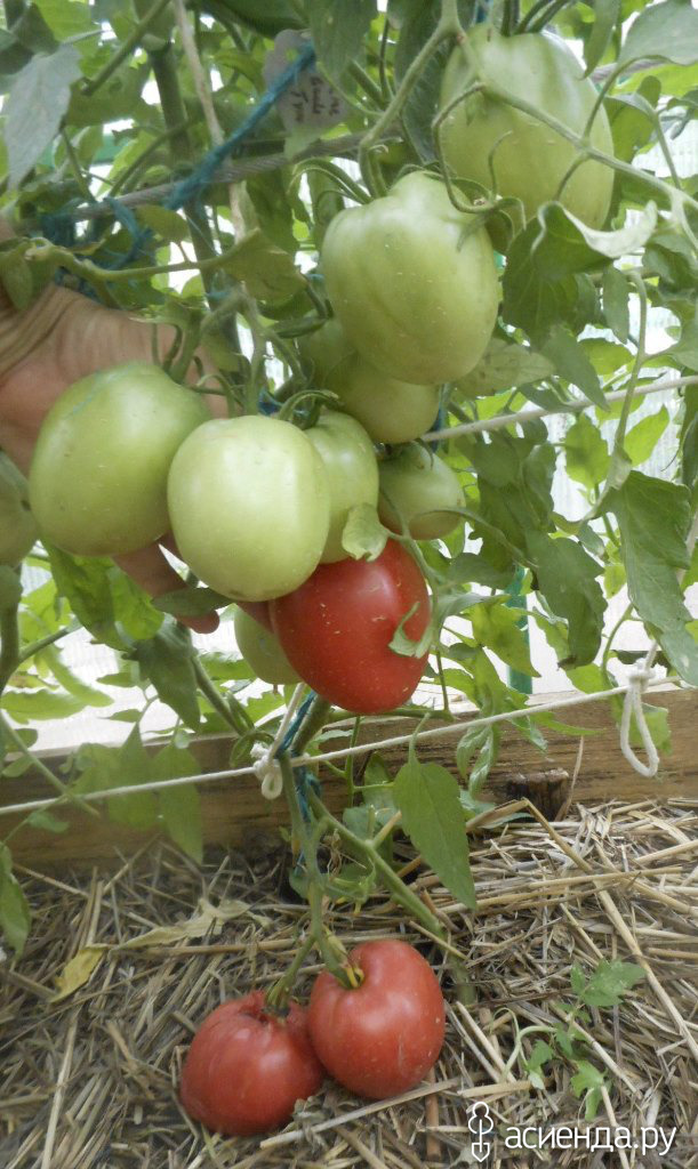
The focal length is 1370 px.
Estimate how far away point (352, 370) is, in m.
0.559
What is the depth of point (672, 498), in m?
0.596
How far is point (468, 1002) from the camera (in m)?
0.875
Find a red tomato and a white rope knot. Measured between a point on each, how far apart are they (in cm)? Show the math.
Red tomato: pixel (355, 629), depth ≈ 59.6 cm
White rope knot: pixel (640, 723), depth ≈ 72.4 cm
Difference in the image plane ≈ 16.0 cm
Depth difference = 72.4 - 59.6 = 12.8 cm
Total distance = sqrt(difference in the image plane^2 + depth difference^2) = sqrt(16.0^2 + 12.8^2) = 20.5 cm
